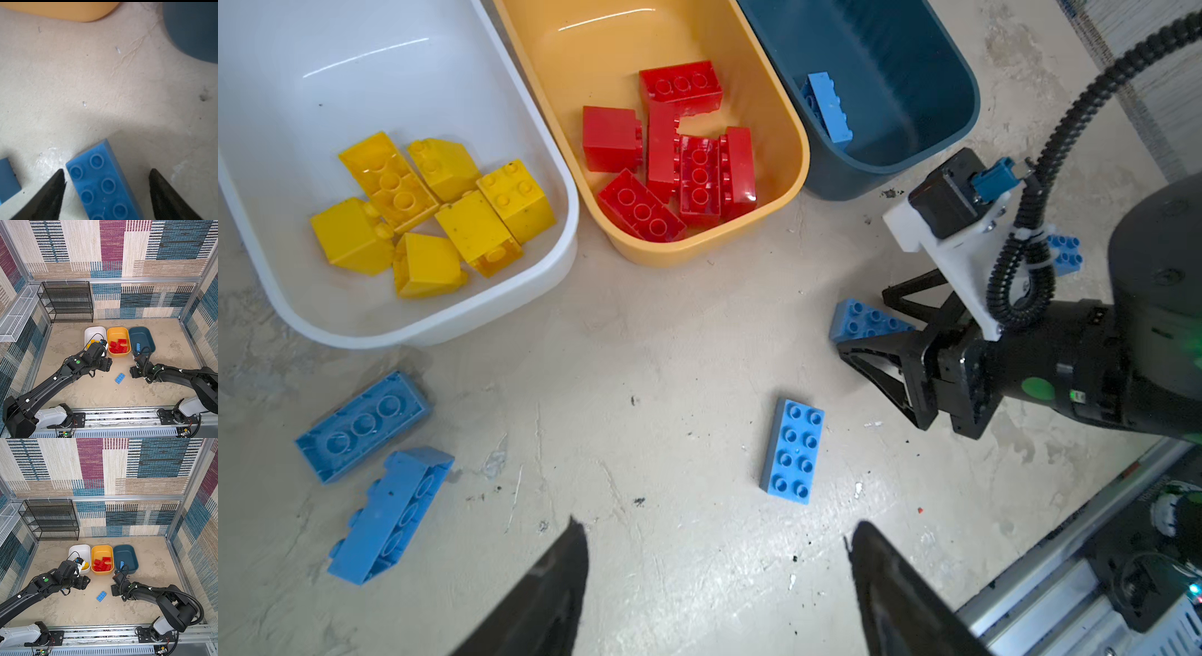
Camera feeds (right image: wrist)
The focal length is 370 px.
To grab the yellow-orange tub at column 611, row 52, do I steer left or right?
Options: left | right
left
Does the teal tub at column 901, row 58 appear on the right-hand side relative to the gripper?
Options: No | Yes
Yes
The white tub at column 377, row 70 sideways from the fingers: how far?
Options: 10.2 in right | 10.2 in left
10.2 in left
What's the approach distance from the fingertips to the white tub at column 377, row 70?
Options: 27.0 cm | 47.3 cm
27.0 cm
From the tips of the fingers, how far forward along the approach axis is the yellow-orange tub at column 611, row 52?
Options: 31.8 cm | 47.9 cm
31.8 cm
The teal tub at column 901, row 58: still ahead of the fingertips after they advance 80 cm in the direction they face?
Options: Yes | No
No
